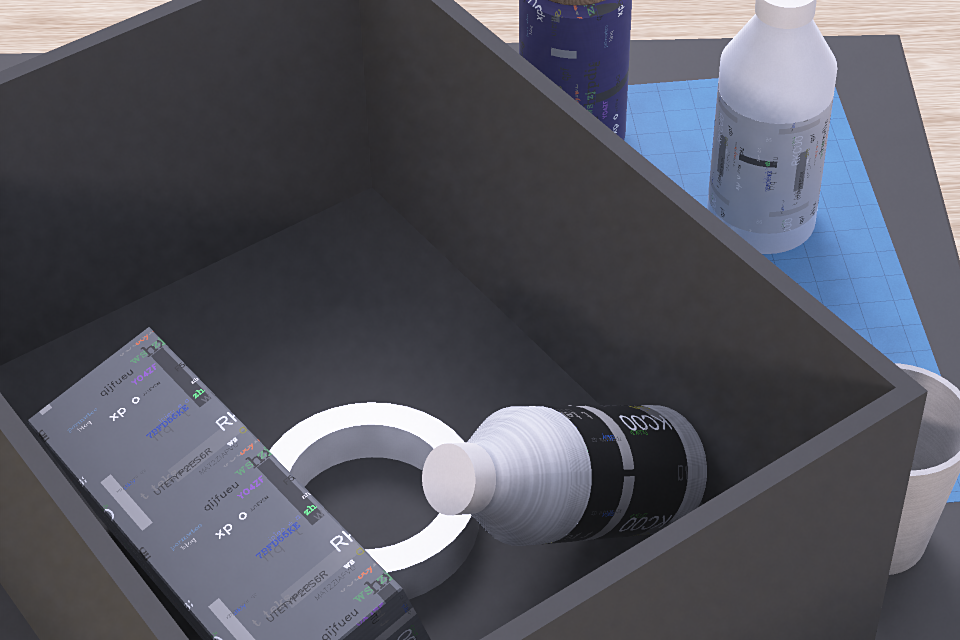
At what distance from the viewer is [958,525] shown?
0.955 metres

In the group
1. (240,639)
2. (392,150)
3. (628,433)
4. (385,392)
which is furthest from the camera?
(392,150)

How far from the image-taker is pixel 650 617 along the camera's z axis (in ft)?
2.477

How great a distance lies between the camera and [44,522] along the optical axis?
78.6 centimetres

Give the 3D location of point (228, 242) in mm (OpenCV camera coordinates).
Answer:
(-135, -42, 1081)

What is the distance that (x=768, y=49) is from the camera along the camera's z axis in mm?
1006

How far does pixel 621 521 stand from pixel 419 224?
266 millimetres

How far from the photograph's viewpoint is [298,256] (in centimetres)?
108.6

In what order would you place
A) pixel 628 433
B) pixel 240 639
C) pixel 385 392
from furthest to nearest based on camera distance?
pixel 385 392, pixel 628 433, pixel 240 639

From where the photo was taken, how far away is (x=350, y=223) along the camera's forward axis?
1104mm

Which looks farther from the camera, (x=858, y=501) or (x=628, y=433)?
(x=628, y=433)

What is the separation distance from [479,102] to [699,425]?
18.9 cm

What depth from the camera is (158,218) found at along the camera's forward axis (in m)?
1.039

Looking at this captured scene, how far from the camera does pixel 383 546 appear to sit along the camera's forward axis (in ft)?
3.104

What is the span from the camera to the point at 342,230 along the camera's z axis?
1.100 m

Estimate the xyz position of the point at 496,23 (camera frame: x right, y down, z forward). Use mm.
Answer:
(19, -338, 2300)

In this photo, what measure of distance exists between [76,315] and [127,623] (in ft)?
1.101

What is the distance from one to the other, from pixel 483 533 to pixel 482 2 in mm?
1455

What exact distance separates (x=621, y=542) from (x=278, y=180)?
0.282 metres

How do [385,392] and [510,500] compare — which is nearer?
[510,500]

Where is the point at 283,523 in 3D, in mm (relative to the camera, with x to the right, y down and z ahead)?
(-80, 83, 823)

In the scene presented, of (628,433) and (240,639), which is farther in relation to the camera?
(628,433)

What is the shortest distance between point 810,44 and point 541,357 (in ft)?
0.681
